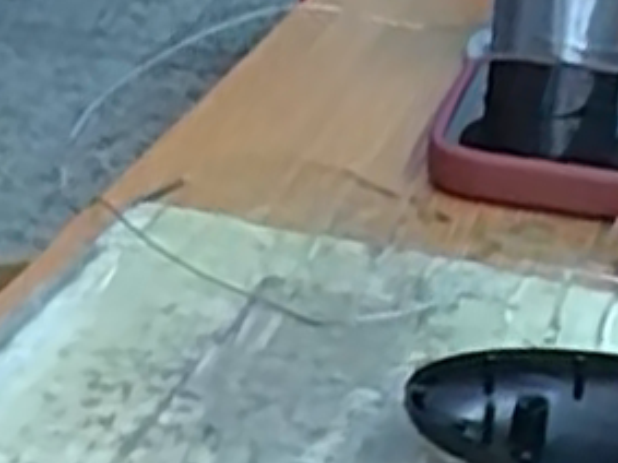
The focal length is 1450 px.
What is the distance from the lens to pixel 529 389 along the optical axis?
290mm

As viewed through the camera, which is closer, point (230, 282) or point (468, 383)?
point (468, 383)

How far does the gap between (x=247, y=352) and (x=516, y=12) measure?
21.6 cm

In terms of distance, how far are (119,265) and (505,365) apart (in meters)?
0.110

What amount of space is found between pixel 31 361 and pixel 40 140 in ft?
6.067

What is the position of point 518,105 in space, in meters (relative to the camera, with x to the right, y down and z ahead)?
(0.071, -0.042, 0.485)

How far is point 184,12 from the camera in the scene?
2.576 m

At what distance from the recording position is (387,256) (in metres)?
0.367

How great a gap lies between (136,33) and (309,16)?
1.970 meters

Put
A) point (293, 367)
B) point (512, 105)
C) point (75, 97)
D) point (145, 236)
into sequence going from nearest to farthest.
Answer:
1. point (293, 367)
2. point (145, 236)
3. point (512, 105)
4. point (75, 97)

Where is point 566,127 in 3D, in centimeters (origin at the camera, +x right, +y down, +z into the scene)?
(8.7, -3.5, 48.4)

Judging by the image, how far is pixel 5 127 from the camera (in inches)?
86.36

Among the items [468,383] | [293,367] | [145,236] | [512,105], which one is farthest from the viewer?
[512,105]

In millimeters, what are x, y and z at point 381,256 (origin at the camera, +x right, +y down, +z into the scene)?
(18, 6, 366)

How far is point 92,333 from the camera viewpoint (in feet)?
1.086

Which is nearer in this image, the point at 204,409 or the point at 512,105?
the point at 204,409

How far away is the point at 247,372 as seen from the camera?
319mm

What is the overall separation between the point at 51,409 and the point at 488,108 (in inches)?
9.40

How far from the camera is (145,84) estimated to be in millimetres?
2309

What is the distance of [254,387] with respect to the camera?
31.4cm

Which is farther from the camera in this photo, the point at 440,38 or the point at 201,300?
the point at 440,38

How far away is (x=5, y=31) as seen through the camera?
246.7 cm

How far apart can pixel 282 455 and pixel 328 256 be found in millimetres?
81
